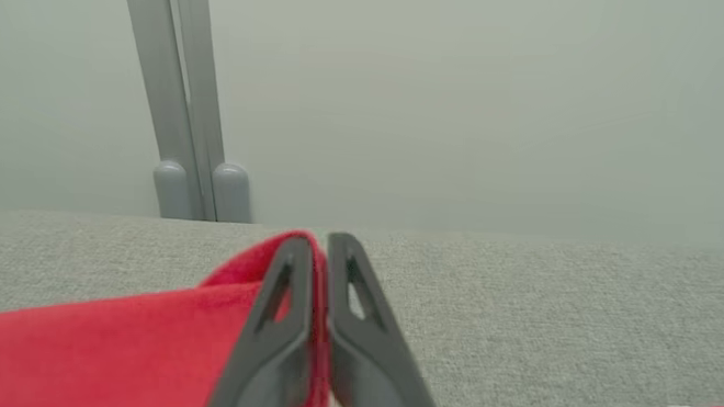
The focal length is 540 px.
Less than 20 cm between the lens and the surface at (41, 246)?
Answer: Nope
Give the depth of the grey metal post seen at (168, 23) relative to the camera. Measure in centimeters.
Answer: 50.7 cm
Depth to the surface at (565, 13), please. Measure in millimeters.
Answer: 495 mm
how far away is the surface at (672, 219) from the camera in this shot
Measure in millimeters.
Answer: 618 mm
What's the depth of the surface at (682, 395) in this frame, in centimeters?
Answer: 23.5 cm
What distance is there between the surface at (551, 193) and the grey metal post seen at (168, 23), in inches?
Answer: 16.9 in
